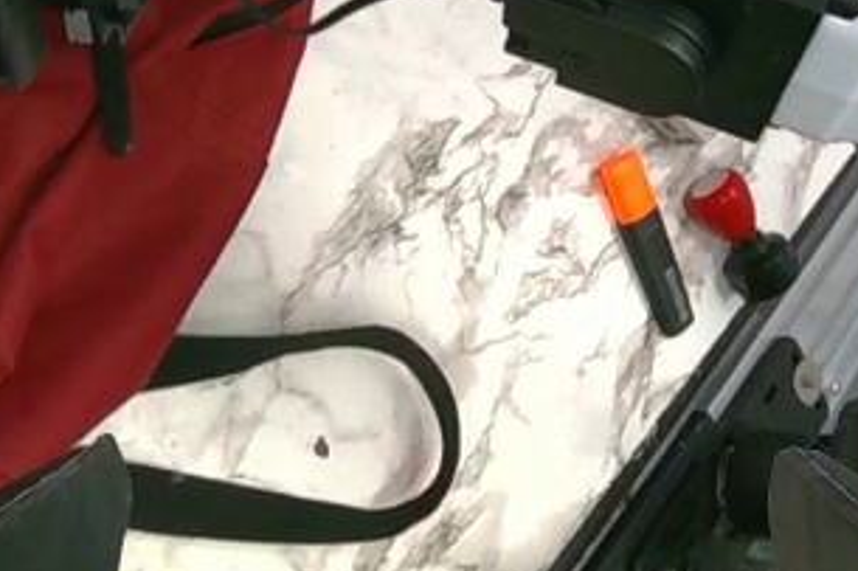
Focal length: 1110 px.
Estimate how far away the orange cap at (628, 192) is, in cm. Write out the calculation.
Real size ≈ 3.8 cm
Edges: (614, 154), (639, 220)
Size in the image = √((639 - 614)² + (220 - 154)²) = 71 px
Depth = focal length · real size / size in the image = 1110 · 3.8 / 71 = 59.4 cm
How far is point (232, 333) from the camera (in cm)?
44.8
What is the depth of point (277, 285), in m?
0.463
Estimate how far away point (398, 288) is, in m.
0.505
